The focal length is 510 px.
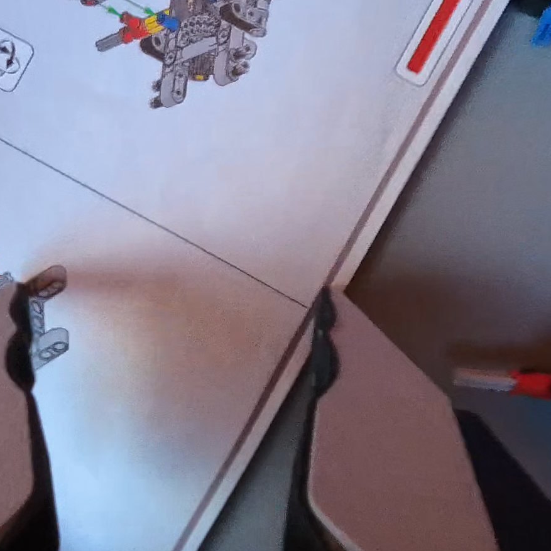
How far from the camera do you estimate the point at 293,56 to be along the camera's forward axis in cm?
16.4

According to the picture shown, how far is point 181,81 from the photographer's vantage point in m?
0.158

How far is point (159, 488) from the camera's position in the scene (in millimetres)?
145

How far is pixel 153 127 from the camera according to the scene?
6.10 inches

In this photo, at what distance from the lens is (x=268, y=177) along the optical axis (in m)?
0.160

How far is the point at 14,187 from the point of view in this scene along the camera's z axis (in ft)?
0.478

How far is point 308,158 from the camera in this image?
16.3cm

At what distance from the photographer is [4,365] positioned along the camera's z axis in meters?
0.088
